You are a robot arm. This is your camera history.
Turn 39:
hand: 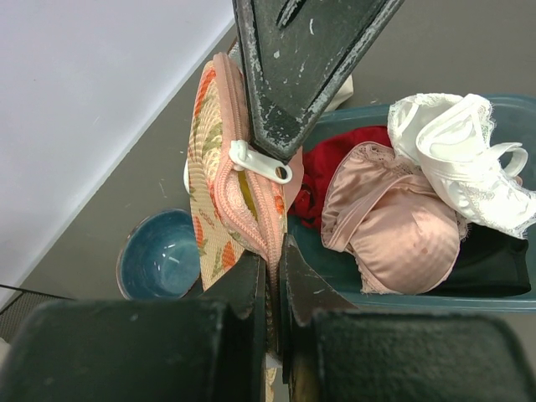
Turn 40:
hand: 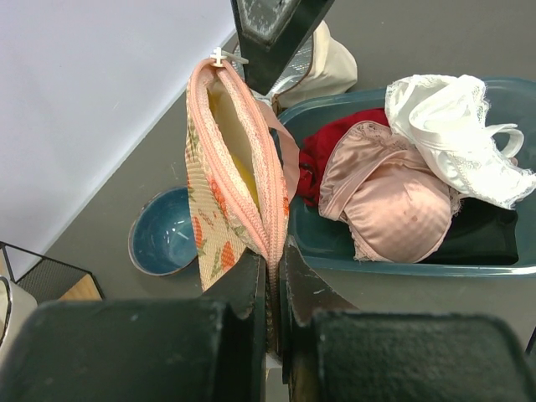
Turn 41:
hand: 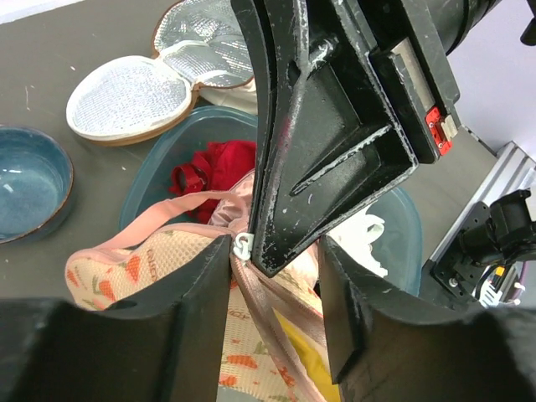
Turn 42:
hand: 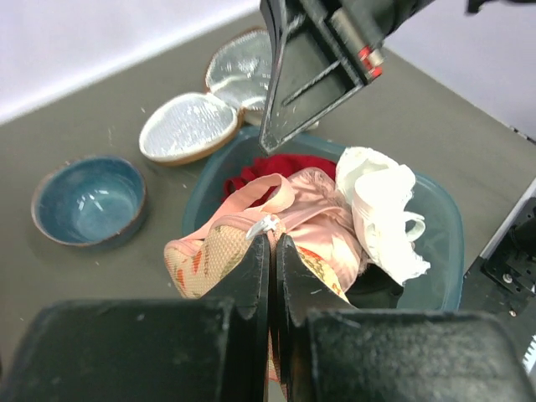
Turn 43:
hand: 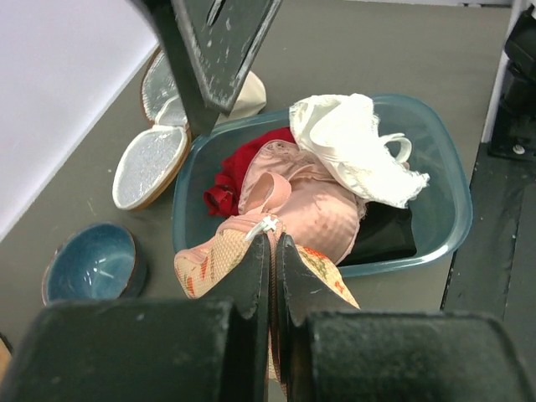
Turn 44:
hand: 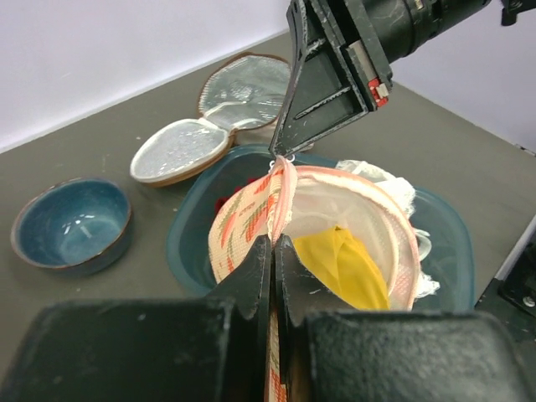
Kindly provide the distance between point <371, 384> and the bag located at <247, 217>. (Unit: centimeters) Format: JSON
{"answer_cm": 14.9}

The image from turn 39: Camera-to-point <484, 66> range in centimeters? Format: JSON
{"answer_cm": 49.7}

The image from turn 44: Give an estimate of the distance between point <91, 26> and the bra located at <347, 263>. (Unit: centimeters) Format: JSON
{"answer_cm": 63.8}

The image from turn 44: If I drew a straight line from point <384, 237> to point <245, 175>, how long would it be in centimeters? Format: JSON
{"answer_cm": 32.8}

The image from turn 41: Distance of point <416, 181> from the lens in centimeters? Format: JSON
{"answer_cm": 58.4}

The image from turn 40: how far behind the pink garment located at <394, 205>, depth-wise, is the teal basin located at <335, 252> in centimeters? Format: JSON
{"answer_cm": 11.0}

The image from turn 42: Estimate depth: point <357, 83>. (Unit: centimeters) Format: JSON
{"answer_cm": 21.8}

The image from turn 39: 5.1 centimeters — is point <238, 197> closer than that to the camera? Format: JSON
{"answer": false}

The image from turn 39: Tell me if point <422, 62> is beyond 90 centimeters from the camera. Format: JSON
{"answer": false}

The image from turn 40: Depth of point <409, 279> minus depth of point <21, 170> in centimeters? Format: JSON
{"answer_cm": -17.2}

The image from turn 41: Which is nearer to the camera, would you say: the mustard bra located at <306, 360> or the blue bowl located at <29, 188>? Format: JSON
{"answer": "mustard bra"}

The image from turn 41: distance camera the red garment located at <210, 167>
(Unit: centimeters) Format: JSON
{"answer_cm": 44.4}

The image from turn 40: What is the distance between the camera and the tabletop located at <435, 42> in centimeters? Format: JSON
{"answer_cm": 55.3}

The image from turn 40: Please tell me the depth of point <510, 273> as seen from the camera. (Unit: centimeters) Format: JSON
{"answer_cm": 30.5}

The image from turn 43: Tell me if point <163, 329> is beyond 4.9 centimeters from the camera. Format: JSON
{"answer": false}

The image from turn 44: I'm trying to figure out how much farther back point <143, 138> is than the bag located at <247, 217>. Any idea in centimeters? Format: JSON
{"answer_cm": 43.0}

